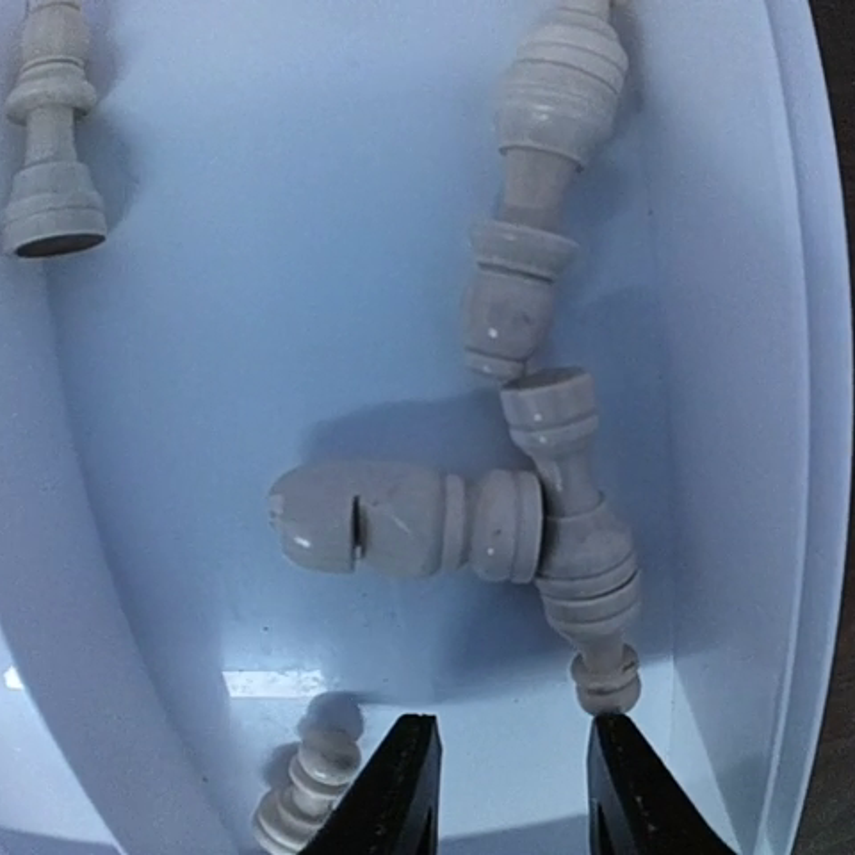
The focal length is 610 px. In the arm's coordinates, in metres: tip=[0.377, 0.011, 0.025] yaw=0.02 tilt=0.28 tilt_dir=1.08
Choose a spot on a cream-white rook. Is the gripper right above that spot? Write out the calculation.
Cream-white rook: pixel (54, 212)
Going straight down, the gripper lands at: (505, 709)
Offset right in the image ≈ -0.062 m
Offset up in the image ≈ 0.087 m
Image right, in the arm's axes = (cos(yaw), sin(yaw)) = (cos(0.02), sin(0.02)) = (1.000, 0.020)
Image up, in the arm's axes = (-sin(yaw), cos(yaw)) = (-0.020, 1.000)
Move = offset right × image right + offset up × image up = -0.062 × (1.000, 0.020) + 0.087 × (-0.020, 1.000) = (-0.064, 0.086) m
New position = tip + move = (0.377, 0.011) + (-0.064, 0.086) = (0.313, 0.097) m
Length of the move = √((-0.064)² + 0.086²) = 0.107 m
Lined up (within 0.02 m)? 0.107 ≥ 0.02, so no
